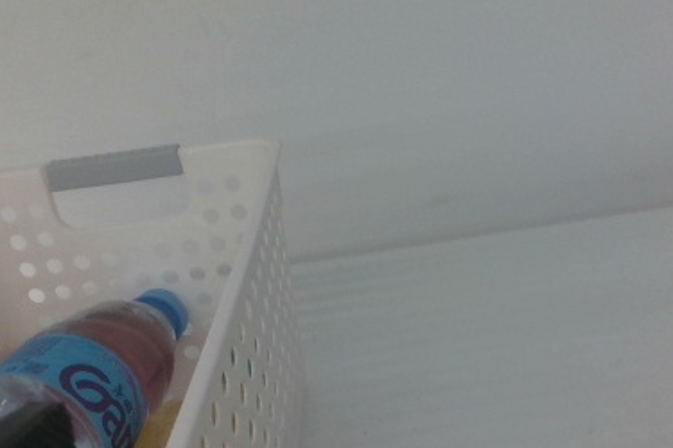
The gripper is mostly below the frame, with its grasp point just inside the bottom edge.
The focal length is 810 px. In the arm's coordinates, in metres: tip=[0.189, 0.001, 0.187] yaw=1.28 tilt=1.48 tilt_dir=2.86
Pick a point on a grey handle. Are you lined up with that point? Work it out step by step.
Grey handle: pixel (115, 167)
Going straight down, the gripper lands: below the image
Offset right in the image ≈ -0.140 m
Offset up in the image ≈ 0.310 m
Image right, in the arm's axes = (cos(yaw), sin(yaw)) = (cos(1.28), sin(1.28)) = (0.287, 0.958)
Image up, in the arm's axes = (-sin(yaw), cos(yaw)) = (-0.958, 0.287)
Move = offset right * image right + offset up * image up = -0.140 * (0.287, 0.958) + 0.310 * (-0.958, 0.287) = (-0.337, -0.045) m
Target = tip + move = (0.189, 0.001) + (-0.337, -0.045) = (-0.148, -0.044) m
Length of the move = sqrt((-0.337)^2 + (-0.045)^2) = 0.340 m
Lined up (within 0.02 m)? 0.340 >= 0.02, so no
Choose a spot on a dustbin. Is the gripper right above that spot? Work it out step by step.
Dustbin: pixel (237, 284)
Going straight down, the gripper lands: below the image
Offset right in the image ≈ -0.052 m
Offset up in the image ≈ 0.144 m
Image right, in the arm's axes = (cos(yaw), sin(yaw)) = (cos(1.28), sin(1.28)) = (0.287, 0.958)
Image up, in the arm's axes = (-sin(yaw), cos(yaw)) = (-0.958, 0.287)
Move = offset right * image right + offset up * image up = -0.052 * (0.287, 0.958) + 0.144 * (-0.958, 0.287) = (-0.153, -0.008) m
Target = tip + move = (0.189, 0.001) + (-0.153, -0.008) = (0.036, -0.007) m
Length of the move = sqrt((-0.153)^2 + (-0.008)^2) = 0.153 m
Lined up (within 0.02 m)? 0.153 >= 0.02, so no
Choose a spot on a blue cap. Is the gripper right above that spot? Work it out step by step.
Blue cap: pixel (166, 309)
Going straight down, the gripper lands: below the image
Offset right in the image ≈ -0.125 m
Offset up in the image ≈ 0.281 m
Image right, in the arm's axes = (cos(yaw), sin(yaw)) = (cos(1.28), sin(1.28)) = (0.287, 0.958)
Image up, in the arm's axes = (-sin(yaw), cos(yaw)) = (-0.958, 0.287)
Move = offset right * image right + offset up * image up = -0.125 * (0.287, 0.958) + 0.281 * (-0.958, 0.287) = (-0.305, -0.039) m
Target = tip + move = (0.189, 0.001) + (-0.305, -0.039) = (-0.116, -0.038) m
Length of the move = sqrt((-0.305)^2 + (-0.039)^2) = 0.307 m
Lined up (within 0.02 m)? 0.307 >= 0.02, so no
